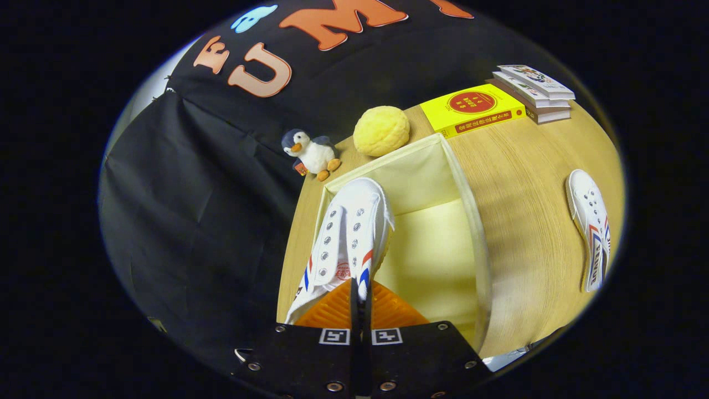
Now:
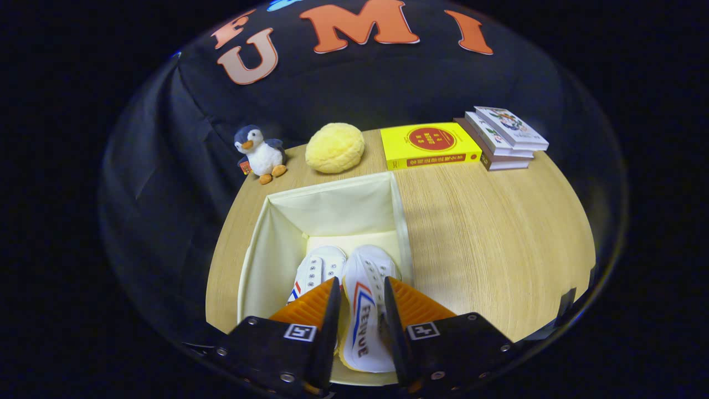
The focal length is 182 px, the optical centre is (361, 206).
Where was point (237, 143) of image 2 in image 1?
[286, 148]
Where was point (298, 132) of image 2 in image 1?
[341, 127]
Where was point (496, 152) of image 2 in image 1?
[537, 104]
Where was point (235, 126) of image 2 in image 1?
[280, 135]
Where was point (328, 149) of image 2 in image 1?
[374, 132]
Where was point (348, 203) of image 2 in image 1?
[404, 174]
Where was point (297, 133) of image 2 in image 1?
[341, 128]
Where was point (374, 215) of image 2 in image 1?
[435, 184]
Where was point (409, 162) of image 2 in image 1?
[457, 128]
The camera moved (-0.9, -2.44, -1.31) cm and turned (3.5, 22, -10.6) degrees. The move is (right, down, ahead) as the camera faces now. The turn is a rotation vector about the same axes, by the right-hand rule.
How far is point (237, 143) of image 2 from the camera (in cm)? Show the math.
Same point in image 1: (286, 148)
Lens distortion: too large to triangulate
Estimated depth ≈ 40.8 cm
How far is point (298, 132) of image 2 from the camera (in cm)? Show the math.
Same point in image 1: (341, 127)
Lens distortion: too large to triangulate
Estimated depth ≈ 70.0 cm
